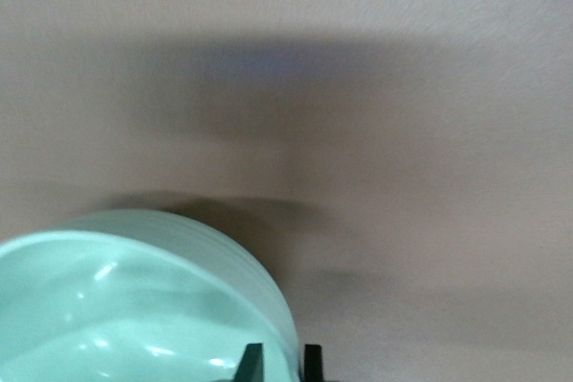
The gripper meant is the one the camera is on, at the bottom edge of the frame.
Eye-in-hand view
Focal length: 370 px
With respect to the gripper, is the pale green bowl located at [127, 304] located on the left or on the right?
Looks like left.
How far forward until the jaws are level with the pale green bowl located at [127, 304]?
Approximately 3.4 centimeters.
